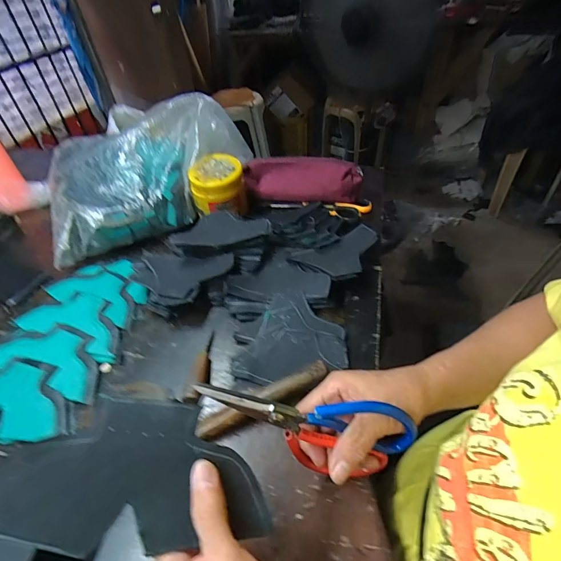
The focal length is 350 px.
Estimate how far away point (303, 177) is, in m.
0.656
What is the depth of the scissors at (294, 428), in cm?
28.4
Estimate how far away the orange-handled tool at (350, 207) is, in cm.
66.1
